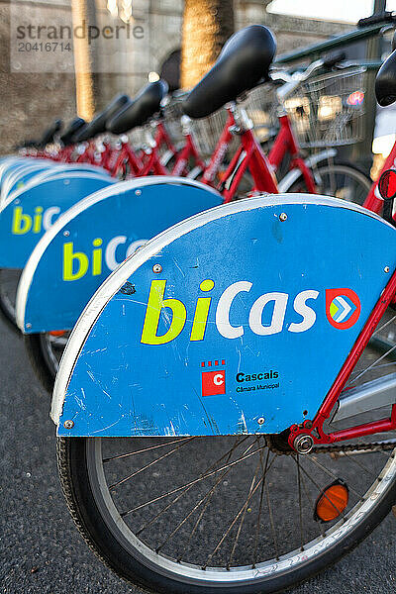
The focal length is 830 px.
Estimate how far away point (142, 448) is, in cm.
208.1
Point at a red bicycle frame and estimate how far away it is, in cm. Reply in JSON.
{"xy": [294, 151], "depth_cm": 258.1}
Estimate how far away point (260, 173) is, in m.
2.27
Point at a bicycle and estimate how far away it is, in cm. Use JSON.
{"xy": [240, 163], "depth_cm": 223.7}
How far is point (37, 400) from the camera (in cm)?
237.6
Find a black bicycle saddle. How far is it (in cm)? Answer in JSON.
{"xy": [233, 70], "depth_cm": 201.4}
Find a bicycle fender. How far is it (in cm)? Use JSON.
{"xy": [100, 246], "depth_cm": 208.2}
